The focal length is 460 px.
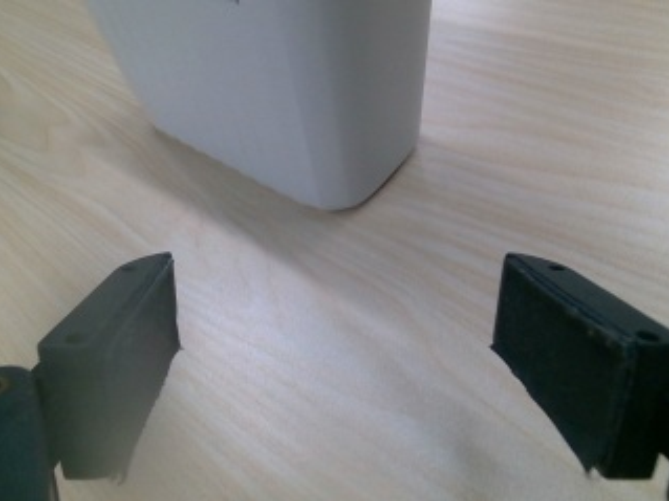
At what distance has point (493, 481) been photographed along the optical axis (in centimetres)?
13.0

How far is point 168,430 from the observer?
0.14 m

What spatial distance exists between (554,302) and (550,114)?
16.6cm

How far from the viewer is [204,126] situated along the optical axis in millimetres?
197

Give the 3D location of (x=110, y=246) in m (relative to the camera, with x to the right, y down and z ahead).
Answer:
(-0.101, -0.002, 0.196)

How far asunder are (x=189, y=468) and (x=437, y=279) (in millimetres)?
105

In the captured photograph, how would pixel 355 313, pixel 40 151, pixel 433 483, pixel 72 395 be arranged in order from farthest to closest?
pixel 40 151 → pixel 355 313 → pixel 433 483 → pixel 72 395

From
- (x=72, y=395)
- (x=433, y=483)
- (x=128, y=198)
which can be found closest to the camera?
(x=72, y=395)

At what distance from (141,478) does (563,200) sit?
0.18 meters

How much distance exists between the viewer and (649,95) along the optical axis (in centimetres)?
21.7

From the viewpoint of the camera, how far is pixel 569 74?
0.762ft

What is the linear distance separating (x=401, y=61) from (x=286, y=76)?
0.04 metres

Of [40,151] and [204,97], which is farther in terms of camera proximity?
[40,151]

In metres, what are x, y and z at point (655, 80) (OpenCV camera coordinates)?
(0.148, -0.079, 0.223)

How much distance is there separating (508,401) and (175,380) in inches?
4.29

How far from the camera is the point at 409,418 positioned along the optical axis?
0.464ft

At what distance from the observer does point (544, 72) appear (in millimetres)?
235

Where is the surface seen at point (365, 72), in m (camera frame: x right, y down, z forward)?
(0.010, -0.056, 0.144)

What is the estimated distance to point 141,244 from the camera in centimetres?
19.5

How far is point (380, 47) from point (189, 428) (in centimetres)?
13.6

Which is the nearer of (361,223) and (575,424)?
(575,424)

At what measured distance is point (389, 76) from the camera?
15.5 centimetres

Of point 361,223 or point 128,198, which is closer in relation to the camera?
point 361,223
